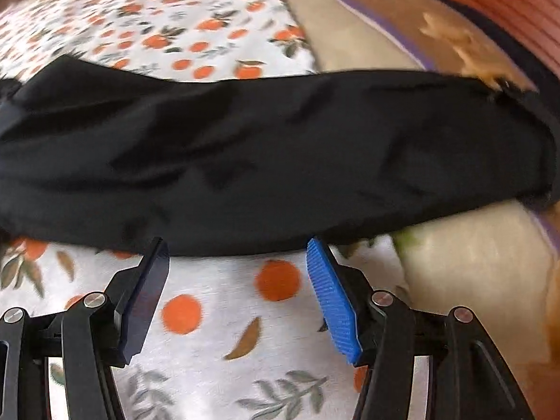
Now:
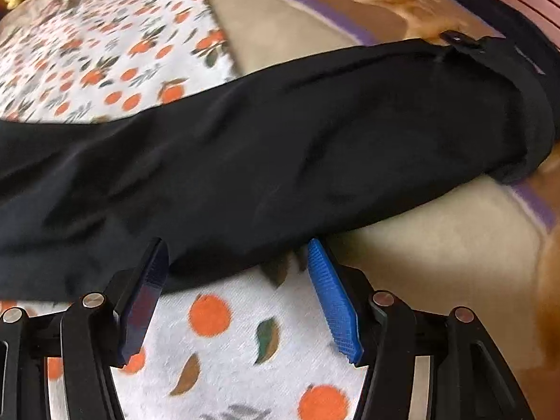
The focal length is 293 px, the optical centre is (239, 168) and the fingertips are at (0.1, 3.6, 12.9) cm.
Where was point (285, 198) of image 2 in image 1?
[365, 184]
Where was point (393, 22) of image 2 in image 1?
[452, 58]
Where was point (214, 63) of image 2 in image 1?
[294, 54]
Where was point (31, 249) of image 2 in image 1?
[87, 188]
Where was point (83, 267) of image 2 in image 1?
[149, 215]
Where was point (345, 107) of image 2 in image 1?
[419, 117]
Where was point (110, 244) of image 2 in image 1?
[185, 196]
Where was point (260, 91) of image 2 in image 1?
[344, 88]
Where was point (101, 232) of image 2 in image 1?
[176, 183]
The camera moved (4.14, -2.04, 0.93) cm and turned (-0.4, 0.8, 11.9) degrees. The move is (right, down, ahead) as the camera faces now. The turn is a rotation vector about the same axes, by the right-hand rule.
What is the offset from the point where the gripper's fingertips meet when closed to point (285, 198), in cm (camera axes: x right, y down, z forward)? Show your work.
In image 1: (365, 184)
Lens distortion: too large to triangulate
Depth by eye ≈ 13.0 cm
Right of the camera = (x − centre x) × depth ÷ focal length = (285 − 239) × 13.0 ÷ 293 = 2.0 cm
Down from the camera = (y − centre y) × depth ÷ focal length = (198 − 168) × 13.0 ÷ 293 = 1.3 cm
From the fingertips = (right, down, depth) − fingertips = (2.0, 1.3, 13.0) − (0.1, 3.6, 12.9) = (1.9, -2.3, 0.1) cm
Is that point where the fingertips would close? no
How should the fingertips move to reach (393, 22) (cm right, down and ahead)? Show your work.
In image 1: (452, 58)
Lens distortion: too large to triangulate
Depth by eye ≈ 19.7 cm
Right of the camera ≈ 12.8 cm
Down from the camera ≈ -12.1 cm
From the fingertips = (right, down, depth) − fingertips = (12.8, -12.1, 19.7) − (0.1, 3.6, 12.9) = (12.7, -15.7, 6.8) cm
Is that point where the fingertips would close? no
